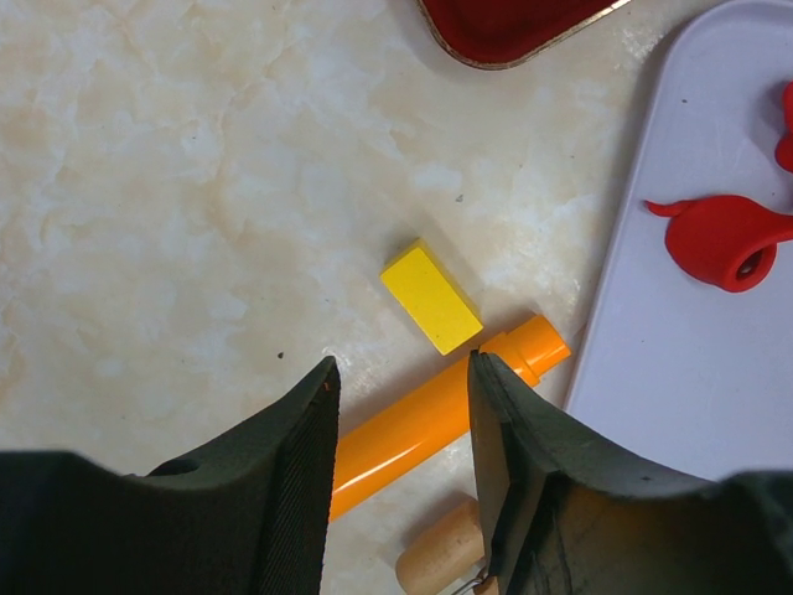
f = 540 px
- Write the position of the orange plastic cylinder relative to the camera as x, y, z, in cm, using the axes x right, y down, z forward.
= (0.0, 6.5, 26.3)
